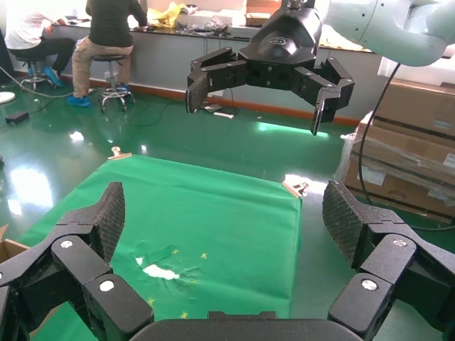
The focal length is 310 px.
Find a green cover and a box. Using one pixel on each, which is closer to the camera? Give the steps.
Green cover: at (214, 219), depth ≈ 73.7 cm
Box: at (450, 116), depth ≈ 151.3 cm
Comparison: 73.7 < 151.3
Closer: green cover
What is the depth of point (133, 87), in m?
3.696
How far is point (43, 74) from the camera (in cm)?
393.7
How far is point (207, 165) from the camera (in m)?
2.445
